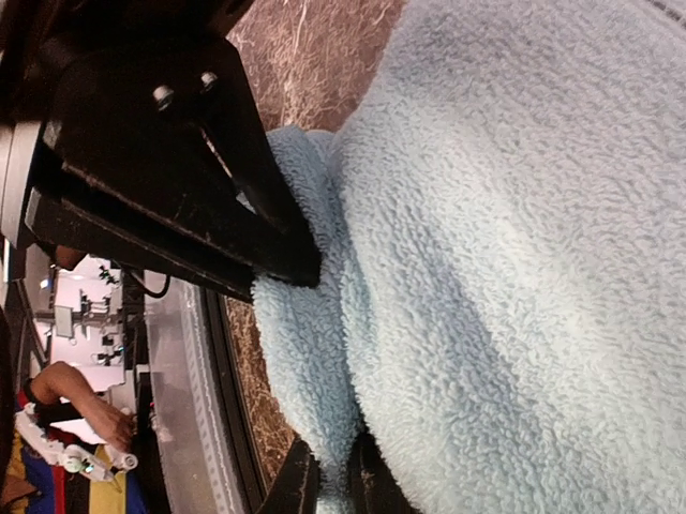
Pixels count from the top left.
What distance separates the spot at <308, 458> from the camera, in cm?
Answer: 7.5cm
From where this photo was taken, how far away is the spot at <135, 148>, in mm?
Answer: 62mm
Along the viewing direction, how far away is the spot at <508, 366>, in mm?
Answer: 60mm
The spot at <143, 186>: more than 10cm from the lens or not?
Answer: no
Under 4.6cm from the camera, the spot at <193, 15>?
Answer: no
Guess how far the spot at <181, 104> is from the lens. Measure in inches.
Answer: 2.9in
